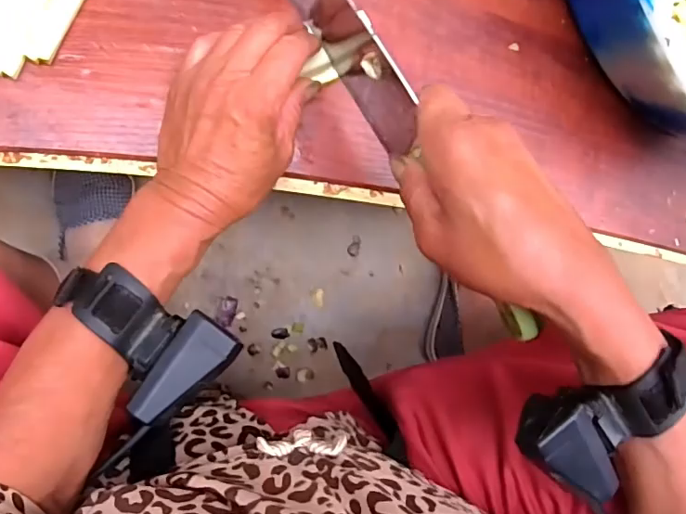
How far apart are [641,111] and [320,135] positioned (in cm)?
29.0

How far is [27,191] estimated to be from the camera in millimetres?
564

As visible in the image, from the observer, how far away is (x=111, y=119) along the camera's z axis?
0.33 meters

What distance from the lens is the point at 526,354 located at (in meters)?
0.40

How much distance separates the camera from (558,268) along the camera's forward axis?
0.758 ft

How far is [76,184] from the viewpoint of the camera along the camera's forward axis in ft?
1.77

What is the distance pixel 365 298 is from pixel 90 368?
0.44 m

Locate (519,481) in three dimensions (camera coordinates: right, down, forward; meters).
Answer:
(0.122, 0.148, 0.351)

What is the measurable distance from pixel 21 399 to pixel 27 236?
15.19 inches

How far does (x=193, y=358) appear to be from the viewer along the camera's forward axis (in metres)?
0.30

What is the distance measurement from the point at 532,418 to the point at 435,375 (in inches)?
6.85

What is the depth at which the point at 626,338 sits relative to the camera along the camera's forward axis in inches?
9.20

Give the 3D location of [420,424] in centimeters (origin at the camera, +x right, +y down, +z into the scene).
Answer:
(5.7, 12.1, 40.2)

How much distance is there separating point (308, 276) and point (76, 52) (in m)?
0.40

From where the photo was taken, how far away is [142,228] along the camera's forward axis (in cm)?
29.6

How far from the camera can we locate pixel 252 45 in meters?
0.30

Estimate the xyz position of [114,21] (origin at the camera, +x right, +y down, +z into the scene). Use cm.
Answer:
(-14.3, -15.7, 32.7)
